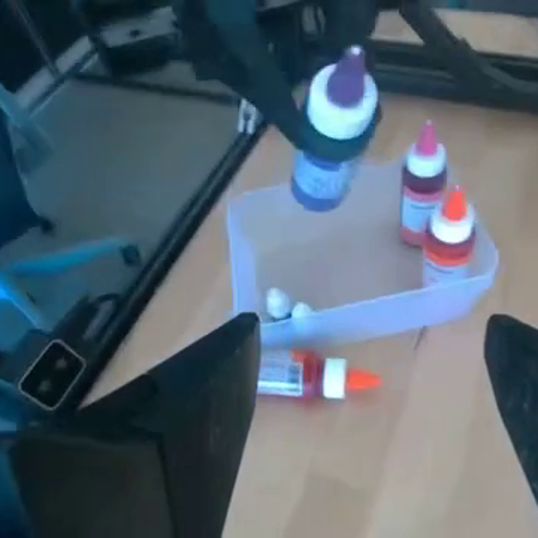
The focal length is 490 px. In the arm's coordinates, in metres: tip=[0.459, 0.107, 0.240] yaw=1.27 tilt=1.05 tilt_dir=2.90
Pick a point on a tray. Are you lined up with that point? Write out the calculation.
Tray: pixel (357, 305)
Spot straight below the gripper: below the image
Offset right in the image: about -0.007 m
Offset up in the image: about 0.134 m
Image right, in the arm's axes = (cos(yaw), sin(yaw)) = (cos(1.27), sin(1.27)) = (0.296, 0.955)
Image up, in the arm's axes = (-sin(yaw), cos(yaw)) = (-0.955, 0.296)
Move = offset right * image right + offset up * image up = -0.007 * (0.296, 0.955) + 0.134 * (-0.955, 0.296) = (-0.130, 0.033) m
New position = tip + move = (0.459, 0.107) + (-0.130, 0.033) = (0.329, 0.140) m
Distance to move = sqrt((-0.130)^2 + 0.033^2) = 0.134 m
Lined up (within 0.02 m)? 0.134 >= 0.02, so no
